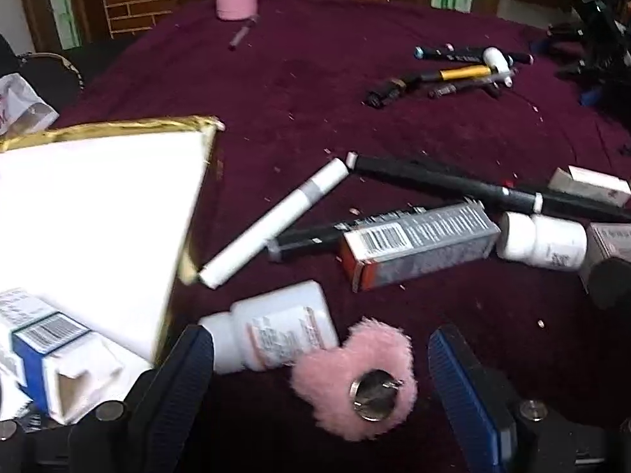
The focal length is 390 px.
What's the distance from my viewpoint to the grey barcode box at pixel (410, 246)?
Around 8 in.
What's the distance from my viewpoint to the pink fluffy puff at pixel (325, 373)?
Around 6 in.
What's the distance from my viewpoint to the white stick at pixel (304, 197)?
Around 10 in.
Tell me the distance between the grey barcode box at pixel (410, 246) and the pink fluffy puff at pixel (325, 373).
Around 3 in.
